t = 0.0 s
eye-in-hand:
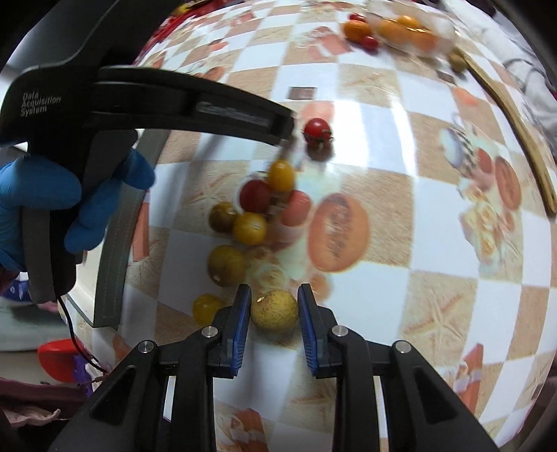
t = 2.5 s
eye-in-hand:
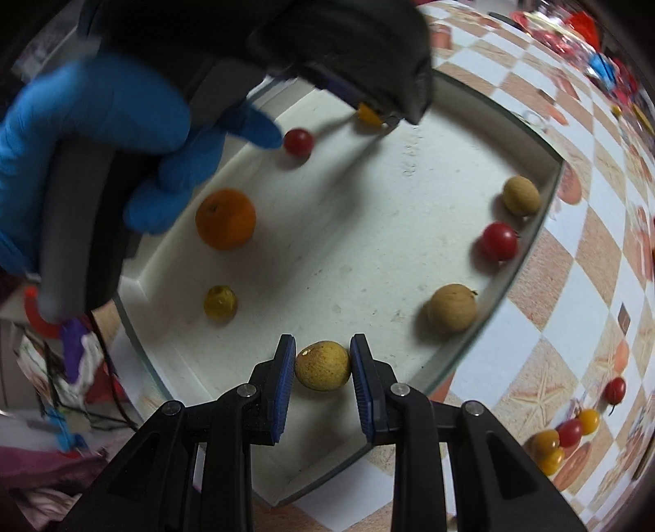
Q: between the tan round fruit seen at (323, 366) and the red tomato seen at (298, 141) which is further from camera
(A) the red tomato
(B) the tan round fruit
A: (A)
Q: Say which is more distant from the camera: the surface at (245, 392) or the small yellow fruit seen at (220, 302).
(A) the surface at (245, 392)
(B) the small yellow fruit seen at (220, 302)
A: (B)
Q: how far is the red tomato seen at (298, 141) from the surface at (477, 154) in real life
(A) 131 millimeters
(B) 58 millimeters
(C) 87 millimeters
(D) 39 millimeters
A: (A)
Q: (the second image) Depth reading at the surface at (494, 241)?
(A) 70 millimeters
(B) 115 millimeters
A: (B)
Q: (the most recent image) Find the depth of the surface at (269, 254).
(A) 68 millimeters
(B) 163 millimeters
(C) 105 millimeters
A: (B)
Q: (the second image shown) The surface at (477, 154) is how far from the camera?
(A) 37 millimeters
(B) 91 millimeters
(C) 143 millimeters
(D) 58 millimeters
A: (C)
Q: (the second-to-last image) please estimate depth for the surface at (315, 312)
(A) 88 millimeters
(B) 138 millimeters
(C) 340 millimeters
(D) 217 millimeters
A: (A)
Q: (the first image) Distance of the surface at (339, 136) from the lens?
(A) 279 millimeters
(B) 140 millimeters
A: (B)
